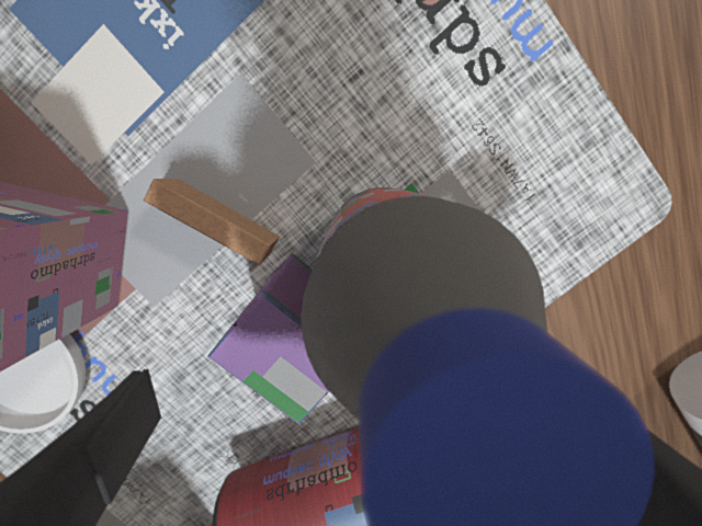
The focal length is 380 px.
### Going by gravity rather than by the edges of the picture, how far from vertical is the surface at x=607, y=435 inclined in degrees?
About 90°.

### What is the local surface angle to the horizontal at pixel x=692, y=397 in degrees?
About 90°.

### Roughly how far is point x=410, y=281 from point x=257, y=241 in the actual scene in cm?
About 11.3 cm.

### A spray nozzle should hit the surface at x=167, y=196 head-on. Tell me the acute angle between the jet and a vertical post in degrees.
About 1°.

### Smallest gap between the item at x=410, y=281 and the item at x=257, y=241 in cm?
About 2.3 cm.

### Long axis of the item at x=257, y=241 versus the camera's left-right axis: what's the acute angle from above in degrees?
About 31°.

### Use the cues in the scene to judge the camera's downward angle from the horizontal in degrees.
About 77°.

